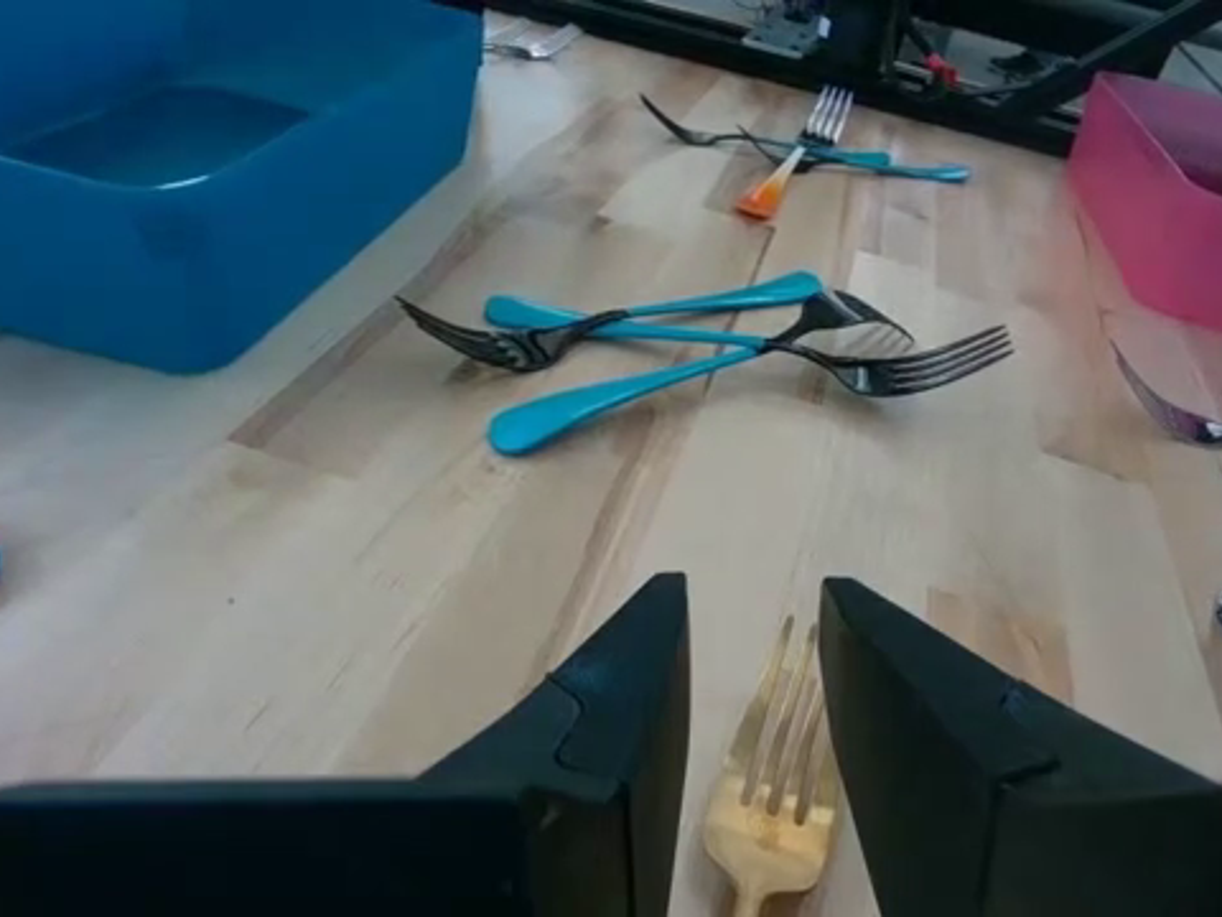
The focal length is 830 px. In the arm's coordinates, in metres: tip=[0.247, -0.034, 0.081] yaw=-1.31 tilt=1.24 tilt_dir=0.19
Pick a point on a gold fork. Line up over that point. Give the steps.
Gold fork: at (770, 762)
Going straight down, the gripper lands at: (638, 913)
Gap right in the image ≈ 0.031 m
Gap up in the image ≈ 0.037 m
Image right, in the arm's axes = (cos(yaw), sin(yaw)) = (cos(-1.31), sin(-1.31)) = (0.258, -0.966)
Image up, in the arm's axes = (-sin(yaw), cos(yaw)) = (0.966, 0.258)
Move = gap right × image right + gap up × image up = 0.031 × (0.258, -0.966) + 0.037 × (0.966, 0.258) = (0.044, -0.020) m
Target = tip + move = (0.247, -0.034) + (0.044, -0.020) = (0.291, -0.054) m
Distance to move = √(0.044² + (-0.020)²) = 0.048 m
Lined up before the move (within 0.02 m)? 0.048 ≥ 0.02, so no
